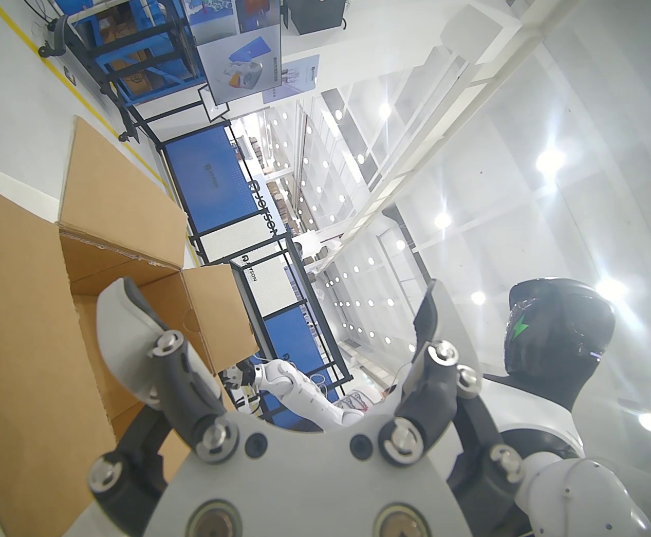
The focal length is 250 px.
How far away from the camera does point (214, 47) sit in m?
2.031

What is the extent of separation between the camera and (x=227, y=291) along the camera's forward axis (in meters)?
0.570

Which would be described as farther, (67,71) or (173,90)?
(173,90)

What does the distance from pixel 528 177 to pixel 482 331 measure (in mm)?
2846

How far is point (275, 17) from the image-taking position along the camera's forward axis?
2066mm

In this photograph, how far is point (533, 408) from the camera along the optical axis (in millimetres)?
407

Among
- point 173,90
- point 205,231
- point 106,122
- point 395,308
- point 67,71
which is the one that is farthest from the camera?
point 395,308

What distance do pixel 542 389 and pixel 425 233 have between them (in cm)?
557.0

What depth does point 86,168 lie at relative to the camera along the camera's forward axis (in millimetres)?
227

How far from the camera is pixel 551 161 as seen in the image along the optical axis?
12.891ft

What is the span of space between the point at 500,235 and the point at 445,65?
306.2 centimetres

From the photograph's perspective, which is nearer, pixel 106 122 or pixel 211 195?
pixel 106 122

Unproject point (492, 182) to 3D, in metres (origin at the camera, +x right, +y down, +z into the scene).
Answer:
(2.865, -1.472, 4.287)

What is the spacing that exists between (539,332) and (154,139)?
4.208 metres

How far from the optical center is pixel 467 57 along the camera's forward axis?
12.644ft

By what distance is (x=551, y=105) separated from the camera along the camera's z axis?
12.772 feet

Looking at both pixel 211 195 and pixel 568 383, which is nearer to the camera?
pixel 568 383

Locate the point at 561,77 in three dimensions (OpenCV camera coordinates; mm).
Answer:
(3887, -3122, 3822)

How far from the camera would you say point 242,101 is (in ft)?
10.732

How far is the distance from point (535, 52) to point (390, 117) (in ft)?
8.472

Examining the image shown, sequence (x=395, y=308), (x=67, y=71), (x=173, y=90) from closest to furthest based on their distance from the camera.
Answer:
(x=67, y=71)
(x=173, y=90)
(x=395, y=308)

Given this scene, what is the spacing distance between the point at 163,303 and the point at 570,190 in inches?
222.40

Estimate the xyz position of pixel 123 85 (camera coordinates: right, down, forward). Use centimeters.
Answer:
(-209.4, -190.8, 228.4)
